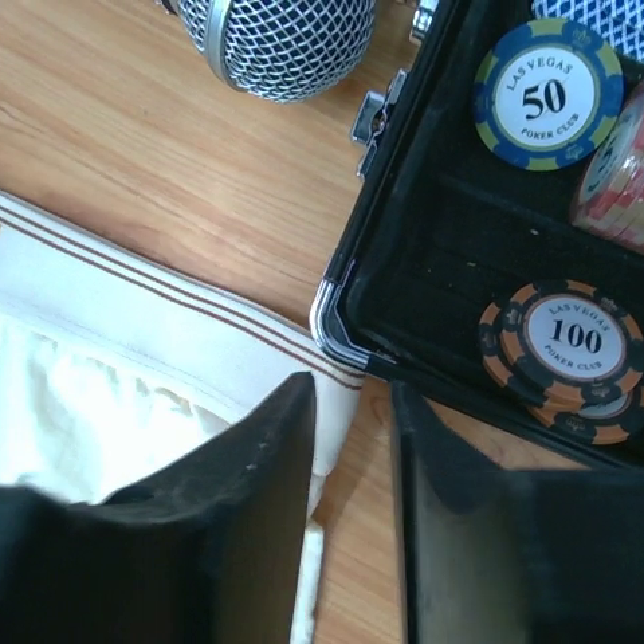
What is the fingertip distance to the cloth at (38, 362)?
1) 1.3 in
2) 2.0 in
3) 3.1 in
4) 4.7 in
4) 4.7 in
